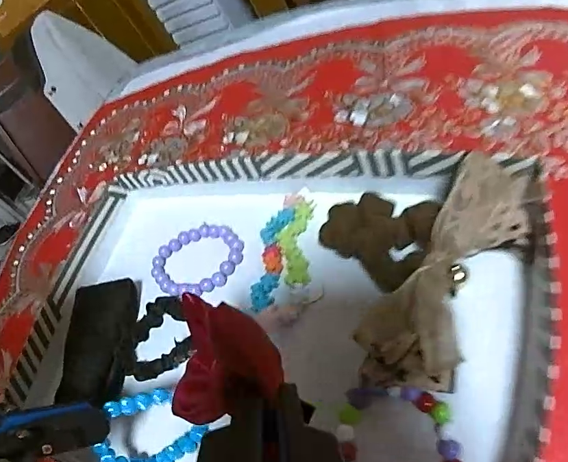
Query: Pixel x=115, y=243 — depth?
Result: I'd say 35 cm.
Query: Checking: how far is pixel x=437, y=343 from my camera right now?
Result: Estimated at 18 cm.
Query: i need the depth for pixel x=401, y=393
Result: Maybe 18 cm.
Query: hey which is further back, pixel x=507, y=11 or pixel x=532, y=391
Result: Pixel x=507, y=11, it's more distant.
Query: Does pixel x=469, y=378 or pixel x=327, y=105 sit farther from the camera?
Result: Pixel x=327, y=105 is farther.
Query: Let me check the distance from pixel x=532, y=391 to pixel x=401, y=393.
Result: Just about 6 cm.
